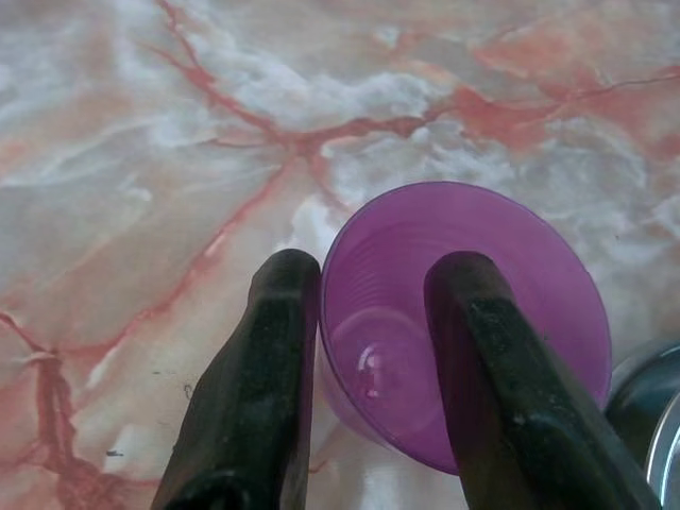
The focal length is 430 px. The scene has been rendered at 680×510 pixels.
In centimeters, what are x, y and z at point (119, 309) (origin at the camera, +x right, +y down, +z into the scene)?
(-9.5, 2.4, 17.8)

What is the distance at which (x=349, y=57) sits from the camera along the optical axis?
0.870 ft

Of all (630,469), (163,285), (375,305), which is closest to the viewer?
(630,469)

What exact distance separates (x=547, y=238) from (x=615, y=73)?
0.24m

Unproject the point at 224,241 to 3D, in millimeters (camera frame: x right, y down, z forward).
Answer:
(-55, -6, 197)

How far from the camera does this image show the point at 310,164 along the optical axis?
0.22 meters

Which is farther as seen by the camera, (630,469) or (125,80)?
(125,80)

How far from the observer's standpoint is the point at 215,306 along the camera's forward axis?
7.20 inches

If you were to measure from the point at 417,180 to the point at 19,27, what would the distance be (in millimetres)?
249

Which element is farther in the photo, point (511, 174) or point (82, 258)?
point (511, 174)

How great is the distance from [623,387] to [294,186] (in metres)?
0.17

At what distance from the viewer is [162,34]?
0.26 metres

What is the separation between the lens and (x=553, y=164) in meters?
0.24

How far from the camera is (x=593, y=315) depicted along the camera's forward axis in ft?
0.38

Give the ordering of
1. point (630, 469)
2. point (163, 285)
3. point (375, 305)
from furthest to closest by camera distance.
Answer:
point (163, 285) → point (375, 305) → point (630, 469)

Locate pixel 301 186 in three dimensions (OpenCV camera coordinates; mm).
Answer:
(-22, -34, 216)

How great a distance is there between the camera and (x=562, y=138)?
25.2 centimetres

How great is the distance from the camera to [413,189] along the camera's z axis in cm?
12.2

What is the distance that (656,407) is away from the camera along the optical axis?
14.1cm

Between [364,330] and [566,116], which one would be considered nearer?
[364,330]

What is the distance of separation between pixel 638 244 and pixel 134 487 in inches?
10.10

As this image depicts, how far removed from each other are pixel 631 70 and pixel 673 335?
192 millimetres

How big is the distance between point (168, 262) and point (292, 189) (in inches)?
2.71
